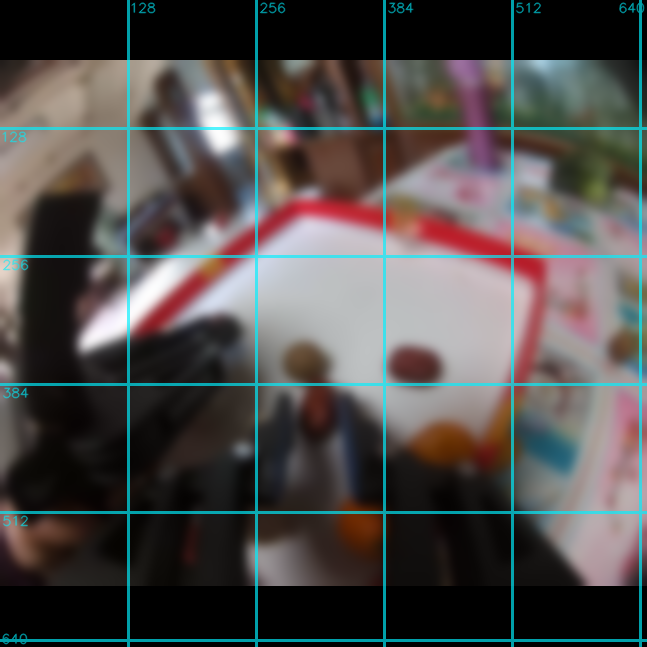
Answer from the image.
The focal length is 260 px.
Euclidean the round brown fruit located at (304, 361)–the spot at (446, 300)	10.5 centimetres
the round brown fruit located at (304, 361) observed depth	13.7 centimetres
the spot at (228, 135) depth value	392.3 centimetres
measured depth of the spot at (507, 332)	13.5 centimetres
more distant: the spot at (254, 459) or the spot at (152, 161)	the spot at (152, 161)
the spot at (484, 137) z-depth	30.3 centimetres
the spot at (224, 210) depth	324.2 centimetres
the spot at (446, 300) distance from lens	16.4 centimetres
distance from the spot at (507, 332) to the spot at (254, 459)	15.5 centimetres
